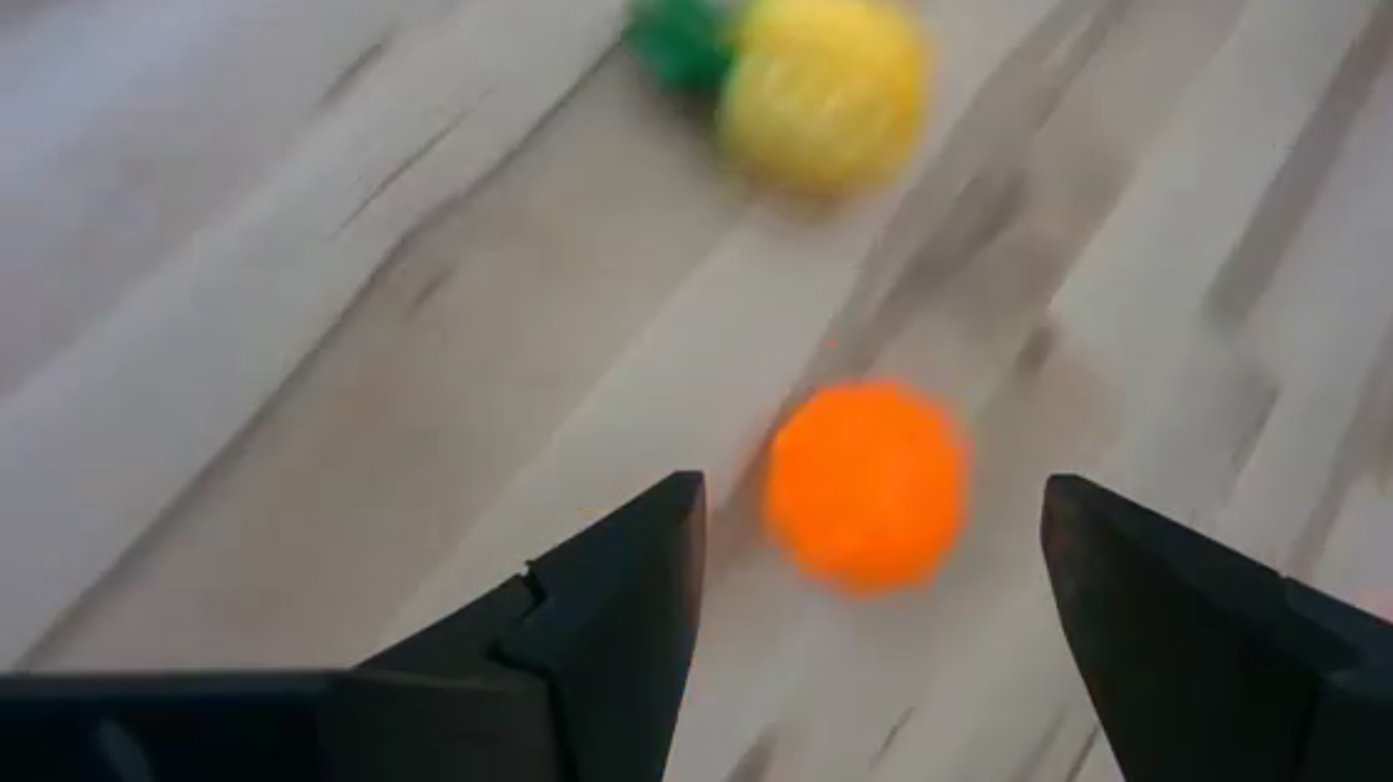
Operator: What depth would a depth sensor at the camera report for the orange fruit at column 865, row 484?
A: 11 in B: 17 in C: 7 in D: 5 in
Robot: C
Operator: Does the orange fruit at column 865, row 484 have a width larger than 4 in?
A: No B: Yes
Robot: A
